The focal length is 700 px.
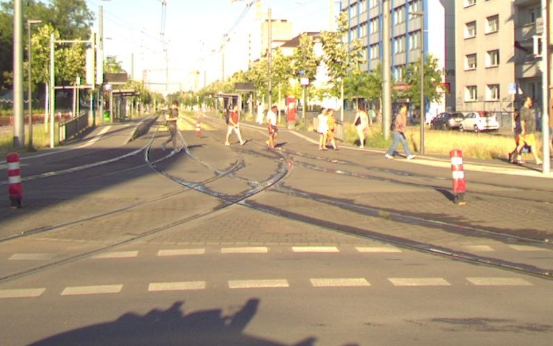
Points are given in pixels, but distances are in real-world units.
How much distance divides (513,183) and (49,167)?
11.9m

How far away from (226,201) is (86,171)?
283 inches

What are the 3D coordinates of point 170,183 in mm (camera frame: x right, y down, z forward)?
(-2300, 211, 15141)

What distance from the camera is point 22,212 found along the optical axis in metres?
10.7

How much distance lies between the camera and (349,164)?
65.8 ft

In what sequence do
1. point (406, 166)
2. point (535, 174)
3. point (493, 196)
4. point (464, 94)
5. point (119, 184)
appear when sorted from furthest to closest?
point (464, 94)
point (406, 166)
point (535, 174)
point (119, 184)
point (493, 196)

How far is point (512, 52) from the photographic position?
2107 inches

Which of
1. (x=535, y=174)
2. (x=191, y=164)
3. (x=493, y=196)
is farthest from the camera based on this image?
(x=191, y=164)

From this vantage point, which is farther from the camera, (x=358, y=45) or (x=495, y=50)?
(x=495, y=50)

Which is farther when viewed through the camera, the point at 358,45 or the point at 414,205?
the point at 358,45

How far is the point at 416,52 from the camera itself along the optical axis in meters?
73.8

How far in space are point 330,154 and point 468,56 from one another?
41.8 meters

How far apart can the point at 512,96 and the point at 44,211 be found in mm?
42528

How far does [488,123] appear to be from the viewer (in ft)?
160

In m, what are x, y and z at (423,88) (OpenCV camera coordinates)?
(13.03, -7.32, 61.55)

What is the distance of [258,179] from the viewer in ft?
51.9

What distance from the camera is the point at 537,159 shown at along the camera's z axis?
1837cm

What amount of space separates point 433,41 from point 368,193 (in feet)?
202

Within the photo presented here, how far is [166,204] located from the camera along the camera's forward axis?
1152 centimetres

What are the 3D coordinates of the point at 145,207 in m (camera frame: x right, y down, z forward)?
(-2.12, 0.52, 11.41)

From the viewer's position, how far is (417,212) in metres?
10.6

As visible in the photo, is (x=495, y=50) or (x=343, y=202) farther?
(x=495, y=50)

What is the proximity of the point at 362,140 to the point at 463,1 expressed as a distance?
34556 mm
